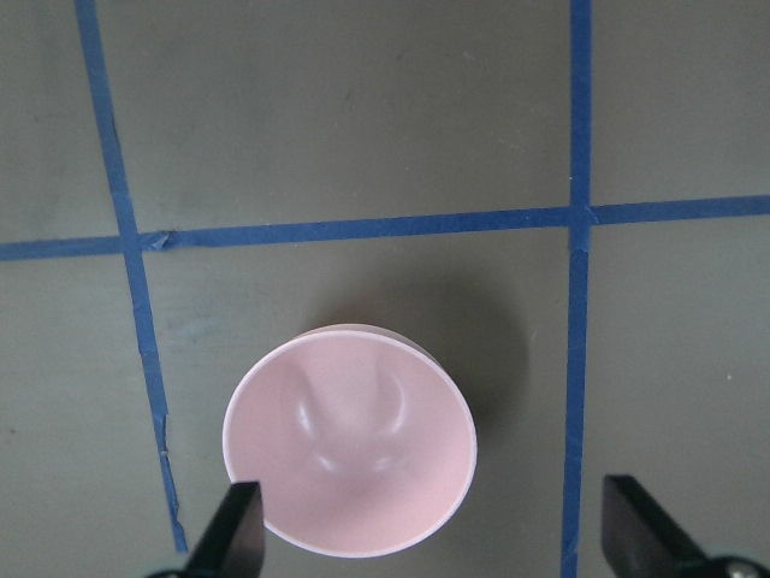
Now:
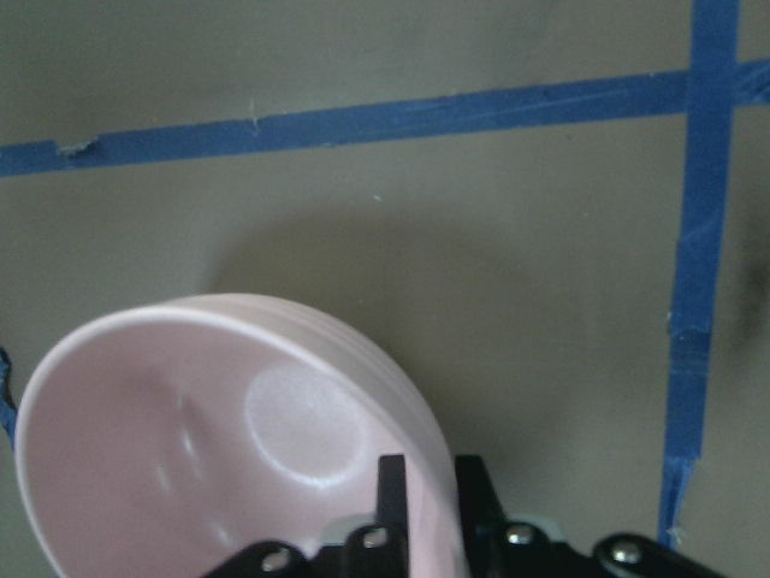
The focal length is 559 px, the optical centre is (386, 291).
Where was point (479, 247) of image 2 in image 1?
[45, 312]
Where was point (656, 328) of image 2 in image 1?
[136, 350]
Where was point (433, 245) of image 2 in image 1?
[22, 311]
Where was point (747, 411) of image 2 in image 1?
[186, 389]
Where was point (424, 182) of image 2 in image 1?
[12, 279]
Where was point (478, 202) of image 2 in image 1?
[40, 290]
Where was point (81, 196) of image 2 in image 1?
out of view
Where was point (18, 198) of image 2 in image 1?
out of view
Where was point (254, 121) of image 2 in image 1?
out of view
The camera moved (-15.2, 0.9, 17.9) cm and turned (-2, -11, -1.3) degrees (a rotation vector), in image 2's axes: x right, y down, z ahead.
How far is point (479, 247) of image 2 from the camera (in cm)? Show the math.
Same point in image 1: (45, 312)
Lens distortion: small
Corrected for the turn = (45, 312) rotated by (2, 11, 1.3) degrees = (178, 286)
Parallax in x = 178 − 479 = -301 px
Pixels from centre = 178 − 386 = -208 px
Depth = (focal length × move right − pixels from centre × move ahead) / parallax = (559 × (-15.2) − (-208) × 17.9) / (-301) = (-8496.8 − (-3723.2)) / (-301) = -4773.6 / (-301) = 15.9 cm
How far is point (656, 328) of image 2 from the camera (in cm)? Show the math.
Same point in image 1: (136, 350)
Lens distortion: small
Corrected for the turn = (136, 350) rotated by (2, 11, 1.3) degrees = (256, 323)
Parallax in x = 256 − 656 = -400 px
Pixels from centre = 256 − 386 = -130 px
Depth = (focal length × move right − pixels from centre × move ahead) / parallax = (559 × (-15.2) − (-130) × 17.9) / (-400) = (-8496.8 − (-2327)) / (-400) = -6169.8 / (-400) = 15.4 cm
